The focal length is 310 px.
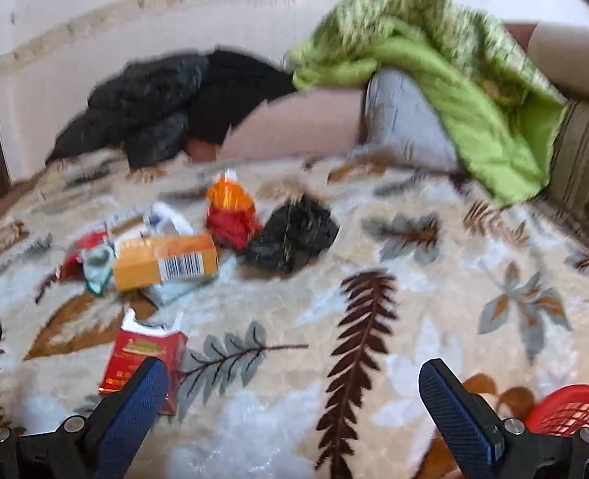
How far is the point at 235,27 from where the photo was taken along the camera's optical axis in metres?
0.831

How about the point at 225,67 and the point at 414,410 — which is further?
the point at 225,67

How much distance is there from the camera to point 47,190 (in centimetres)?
55.9

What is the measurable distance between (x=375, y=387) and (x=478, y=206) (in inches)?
16.86

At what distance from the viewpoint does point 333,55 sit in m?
0.726

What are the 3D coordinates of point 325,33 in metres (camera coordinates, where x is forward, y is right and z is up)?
(0.784, 0.093, 0.643)

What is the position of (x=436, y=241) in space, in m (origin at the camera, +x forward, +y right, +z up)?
(0.386, 0.193, 0.000)

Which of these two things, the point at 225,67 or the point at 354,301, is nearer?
the point at 354,301

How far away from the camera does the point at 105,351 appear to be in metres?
0.215

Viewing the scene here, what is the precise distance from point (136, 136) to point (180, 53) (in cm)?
29.1

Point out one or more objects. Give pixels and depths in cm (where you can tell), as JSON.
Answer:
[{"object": "red cigarette pack", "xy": [140, 360]}, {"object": "orange carton", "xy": [165, 264], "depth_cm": 26.5}, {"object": "leaf-print blanket", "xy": [399, 376], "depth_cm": 20.8}]

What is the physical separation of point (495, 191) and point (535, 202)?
6.34 inches

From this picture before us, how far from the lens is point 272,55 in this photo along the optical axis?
35.42 inches

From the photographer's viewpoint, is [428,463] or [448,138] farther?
[448,138]

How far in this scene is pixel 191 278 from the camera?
0.285 meters

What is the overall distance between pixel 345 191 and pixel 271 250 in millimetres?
275

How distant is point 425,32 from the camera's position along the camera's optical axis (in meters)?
0.688

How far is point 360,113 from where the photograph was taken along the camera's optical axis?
75.6 cm
